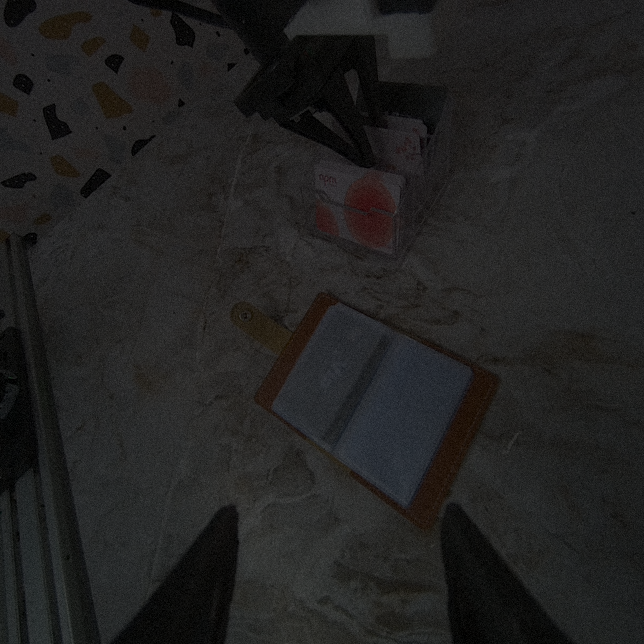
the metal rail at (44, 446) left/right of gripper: left
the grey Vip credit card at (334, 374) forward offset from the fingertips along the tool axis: 0.166 m
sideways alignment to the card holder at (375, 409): 0.027 m to the right
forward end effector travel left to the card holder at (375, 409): 0.136 m
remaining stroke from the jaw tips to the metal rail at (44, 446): 0.208 m
